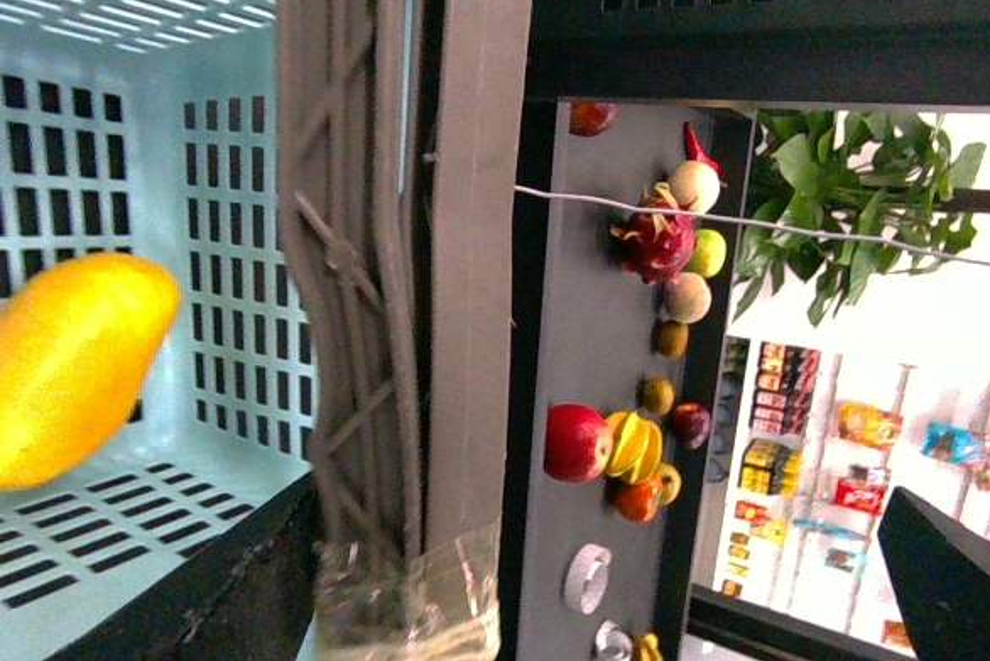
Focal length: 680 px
**After turning this image 90 degrees to the left, is the basket at <137, 65> in the bottom or top half?
(a) bottom (b) top**
(a) bottom

**Would cropping away the left half of the photo leave the part of the basket at <137, 65> in it?
(a) yes (b) no**
(b) no

